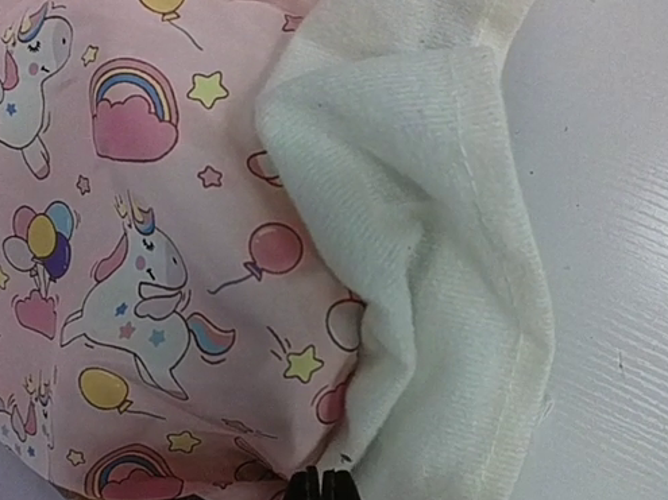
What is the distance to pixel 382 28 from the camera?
107mm

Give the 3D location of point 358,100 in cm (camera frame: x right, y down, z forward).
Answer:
(0.5, -3.3, 9.9)

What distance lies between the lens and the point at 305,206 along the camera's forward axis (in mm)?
107

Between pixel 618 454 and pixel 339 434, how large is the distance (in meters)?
0.150

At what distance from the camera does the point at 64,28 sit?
0.113 meters

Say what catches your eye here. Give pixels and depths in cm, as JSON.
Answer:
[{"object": "white ruffle", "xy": [433, 237], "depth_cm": 11.1}]

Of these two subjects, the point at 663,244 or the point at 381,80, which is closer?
the point at 381,80

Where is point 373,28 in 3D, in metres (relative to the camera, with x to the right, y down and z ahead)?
(0.010, -0.056, 0.108)

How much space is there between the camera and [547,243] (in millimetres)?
191

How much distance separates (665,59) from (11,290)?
0.950 ft

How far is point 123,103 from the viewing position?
0.367 ft

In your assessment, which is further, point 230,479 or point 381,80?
point 230,479

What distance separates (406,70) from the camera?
0.098m

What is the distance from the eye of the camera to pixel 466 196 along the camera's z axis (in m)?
0.103

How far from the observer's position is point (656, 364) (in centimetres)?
16.7

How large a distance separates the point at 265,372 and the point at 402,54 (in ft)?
0.284

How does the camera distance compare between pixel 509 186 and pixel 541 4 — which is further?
pixel 541 4

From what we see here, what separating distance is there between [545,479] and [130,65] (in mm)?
239
